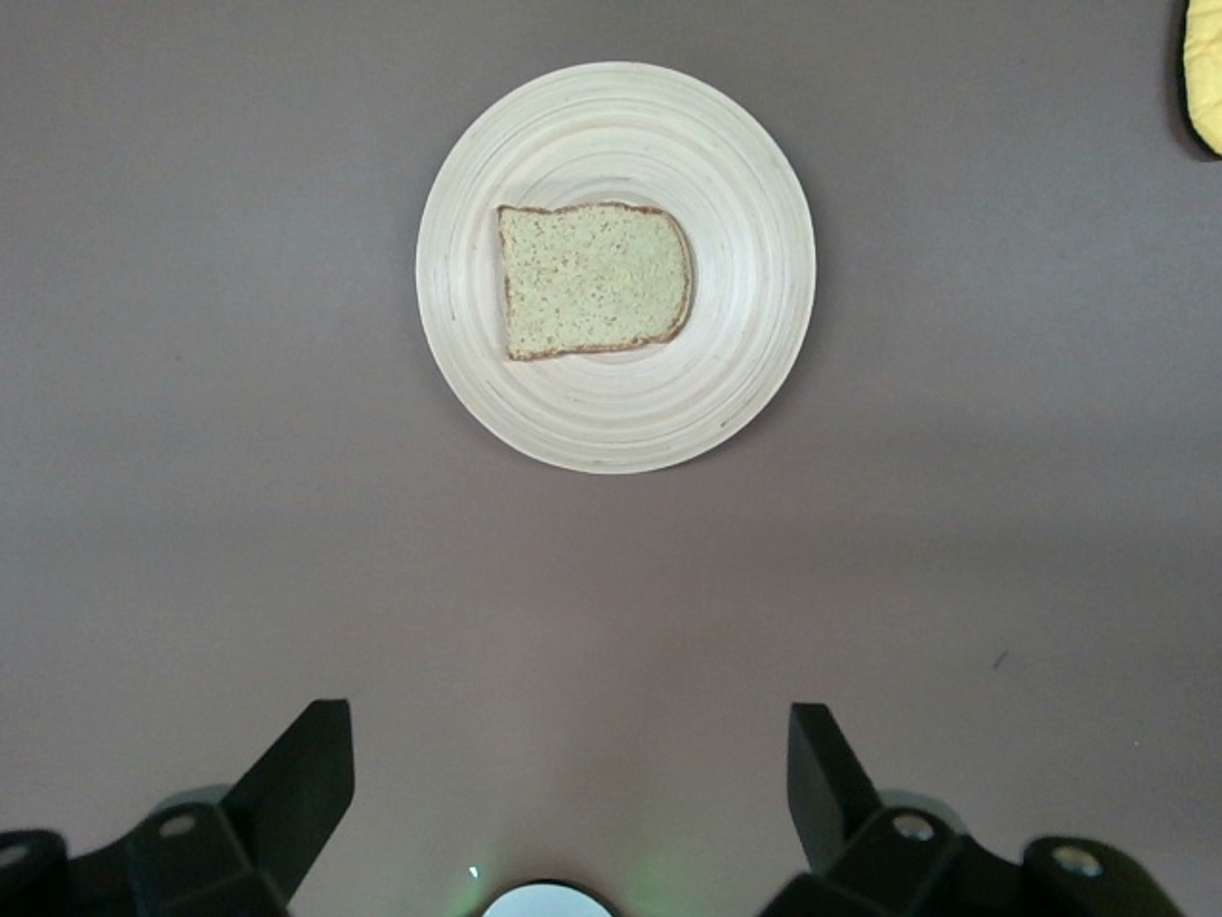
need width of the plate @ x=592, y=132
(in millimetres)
303 millimetres.

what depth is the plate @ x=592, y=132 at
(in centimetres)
55.5 centimetres.

